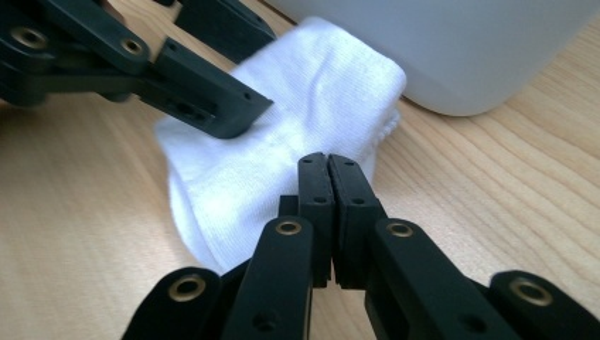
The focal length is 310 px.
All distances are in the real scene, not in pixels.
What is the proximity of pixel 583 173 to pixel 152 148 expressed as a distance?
0.633ft

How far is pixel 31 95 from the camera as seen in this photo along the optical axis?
0.079 metres

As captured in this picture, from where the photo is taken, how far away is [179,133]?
0.135 metres

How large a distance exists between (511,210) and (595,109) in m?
0.070

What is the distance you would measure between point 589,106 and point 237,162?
164 millimetres

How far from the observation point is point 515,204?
0.125 m

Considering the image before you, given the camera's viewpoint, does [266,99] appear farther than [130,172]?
No

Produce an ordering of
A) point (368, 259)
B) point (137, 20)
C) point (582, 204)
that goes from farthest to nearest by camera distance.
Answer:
point (137, 20) > point (582, 204) > point (368, 259)

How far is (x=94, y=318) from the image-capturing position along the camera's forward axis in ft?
0.380

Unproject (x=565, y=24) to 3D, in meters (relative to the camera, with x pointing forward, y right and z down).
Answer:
(0.099, 0.086, -0.047)

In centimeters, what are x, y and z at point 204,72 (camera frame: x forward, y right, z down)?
(10.1, -3.1, -3.2)

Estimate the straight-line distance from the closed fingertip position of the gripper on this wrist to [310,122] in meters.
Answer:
0.029

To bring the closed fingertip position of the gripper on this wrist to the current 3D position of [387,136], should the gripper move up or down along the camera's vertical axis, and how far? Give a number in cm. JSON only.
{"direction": "up", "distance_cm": 2.2}

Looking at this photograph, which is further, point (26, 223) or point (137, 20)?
point (137, 20)

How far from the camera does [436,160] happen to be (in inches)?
5.36

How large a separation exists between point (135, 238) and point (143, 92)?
0.064 m

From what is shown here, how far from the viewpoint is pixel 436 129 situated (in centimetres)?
14.3

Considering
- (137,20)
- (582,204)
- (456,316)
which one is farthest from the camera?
(137,20)

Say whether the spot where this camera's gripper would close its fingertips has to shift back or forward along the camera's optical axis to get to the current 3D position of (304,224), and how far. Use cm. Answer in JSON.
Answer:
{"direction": "back", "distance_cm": 4.1}

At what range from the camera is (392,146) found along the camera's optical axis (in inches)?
5.53

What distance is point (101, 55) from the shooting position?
8.4 cm

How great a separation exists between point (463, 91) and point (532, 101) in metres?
0.050

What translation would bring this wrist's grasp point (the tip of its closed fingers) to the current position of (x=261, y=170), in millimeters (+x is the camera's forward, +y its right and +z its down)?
(-4, -22, -6)

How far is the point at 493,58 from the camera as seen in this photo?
0.110 m

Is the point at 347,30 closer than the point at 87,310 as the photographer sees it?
No

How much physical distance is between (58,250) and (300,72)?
4.97 inches

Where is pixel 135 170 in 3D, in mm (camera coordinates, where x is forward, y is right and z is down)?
(143, -77, 0)
